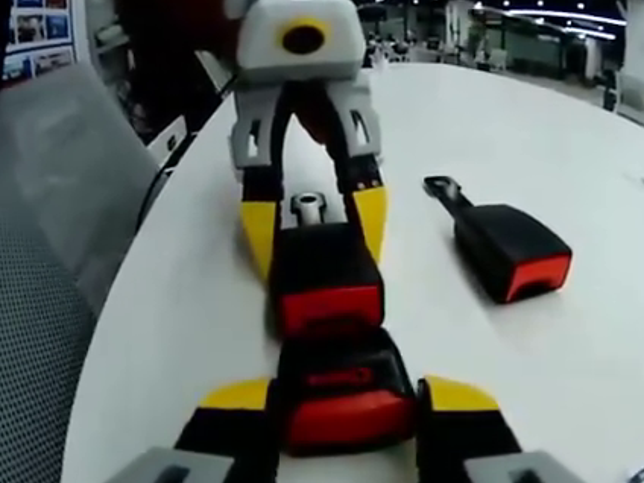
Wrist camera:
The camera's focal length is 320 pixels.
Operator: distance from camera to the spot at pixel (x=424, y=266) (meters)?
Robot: I'd say 0.186 m.
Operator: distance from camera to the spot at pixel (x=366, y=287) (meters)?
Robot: I'd say 0.134 m.
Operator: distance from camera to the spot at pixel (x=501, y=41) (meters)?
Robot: I'd say 4.520 m.
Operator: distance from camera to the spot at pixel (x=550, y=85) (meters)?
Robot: I'd say 3.979 m.
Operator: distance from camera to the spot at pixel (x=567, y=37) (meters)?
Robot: I'd say 3.692 m.
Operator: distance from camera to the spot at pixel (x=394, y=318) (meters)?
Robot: I'd say 0.157 m.
